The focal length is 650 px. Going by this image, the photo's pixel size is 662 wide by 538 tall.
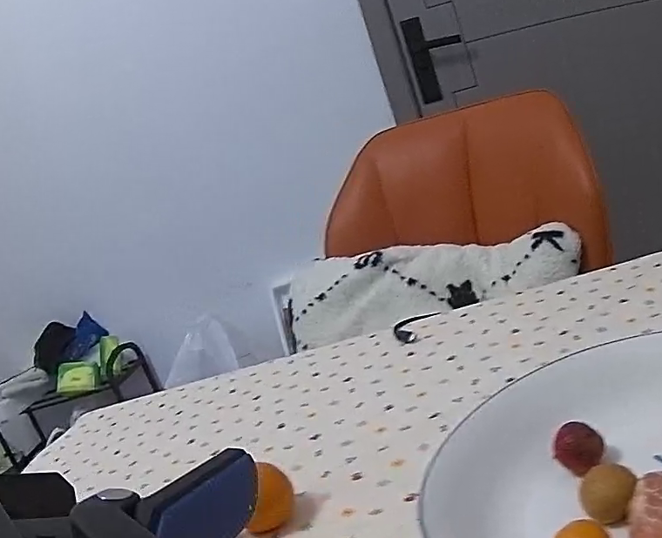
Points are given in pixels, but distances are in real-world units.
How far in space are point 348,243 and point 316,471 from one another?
2.277ft

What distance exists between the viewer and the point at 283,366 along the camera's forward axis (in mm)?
627

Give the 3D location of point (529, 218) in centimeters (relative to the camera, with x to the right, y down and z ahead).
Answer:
(29.9, -7.9, 95.5)

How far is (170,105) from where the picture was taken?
1.880 metres

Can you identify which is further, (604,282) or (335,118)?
(335,118)

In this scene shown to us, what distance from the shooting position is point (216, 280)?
6.565ft

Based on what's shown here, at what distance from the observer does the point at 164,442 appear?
1.798 ft

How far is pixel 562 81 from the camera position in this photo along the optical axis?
1.650m

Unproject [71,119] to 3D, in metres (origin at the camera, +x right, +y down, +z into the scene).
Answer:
(-0.851, -0.477, 1.949)

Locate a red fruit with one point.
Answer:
(579,446)

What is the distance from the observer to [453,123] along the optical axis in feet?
3.500

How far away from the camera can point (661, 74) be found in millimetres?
1584

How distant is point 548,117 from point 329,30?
99.4 cm

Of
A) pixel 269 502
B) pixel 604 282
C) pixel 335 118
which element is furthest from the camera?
pixel 335 118

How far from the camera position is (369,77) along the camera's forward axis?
5.764ft

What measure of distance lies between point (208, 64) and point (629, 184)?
1262mm

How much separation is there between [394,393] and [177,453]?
19.0 cm

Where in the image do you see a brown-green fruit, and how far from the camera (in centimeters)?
(607, 494), 24.4 centimeters

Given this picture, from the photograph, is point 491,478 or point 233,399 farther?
point 233,399
